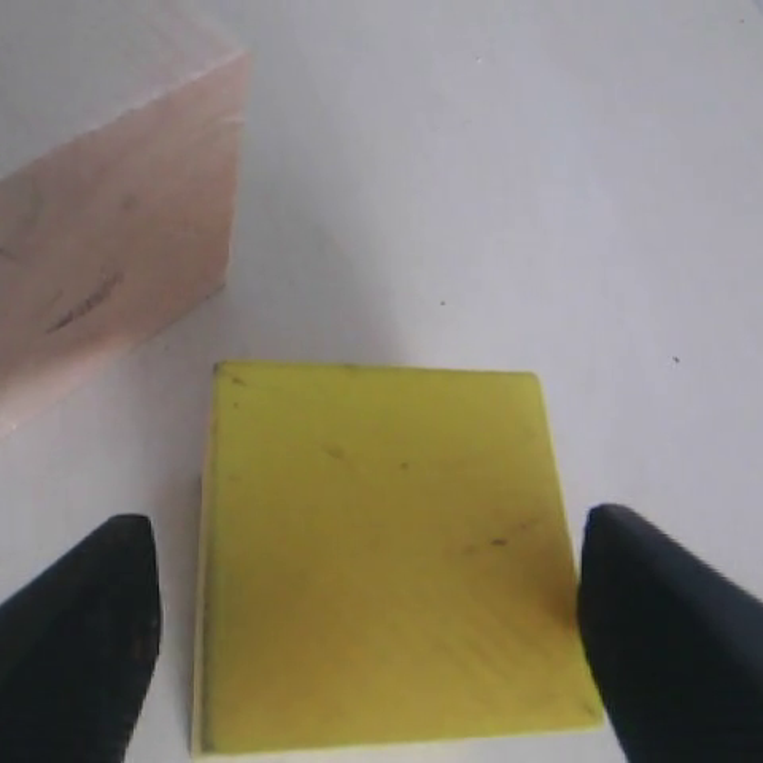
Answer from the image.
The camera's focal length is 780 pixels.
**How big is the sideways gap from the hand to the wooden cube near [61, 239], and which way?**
left 5.4 centimetres

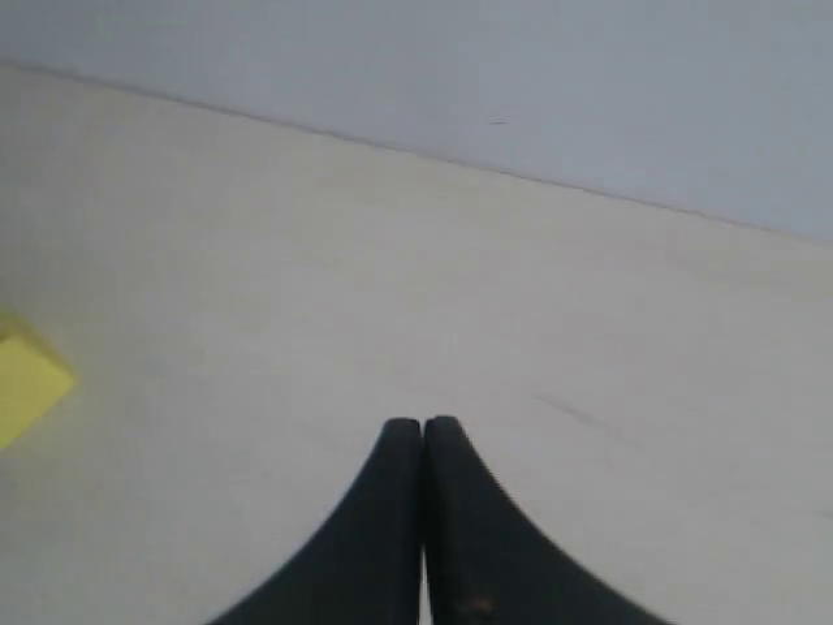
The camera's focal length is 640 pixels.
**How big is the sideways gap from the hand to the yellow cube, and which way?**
left 21.3 centimetres

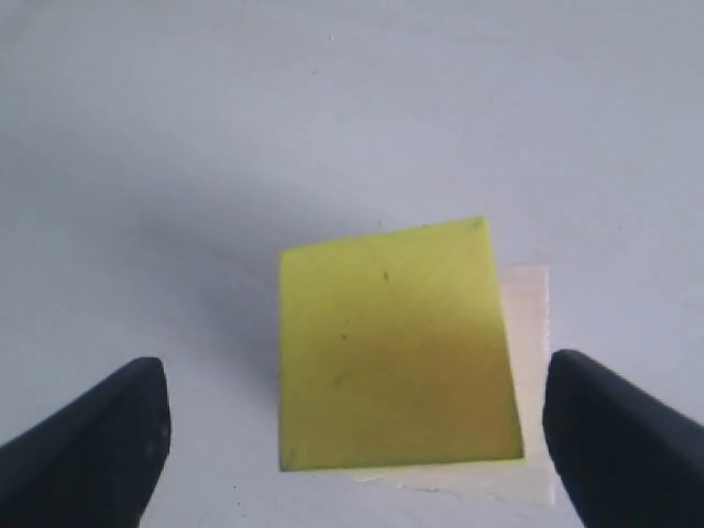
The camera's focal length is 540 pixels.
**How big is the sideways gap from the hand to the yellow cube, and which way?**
right 1.1 centimetres

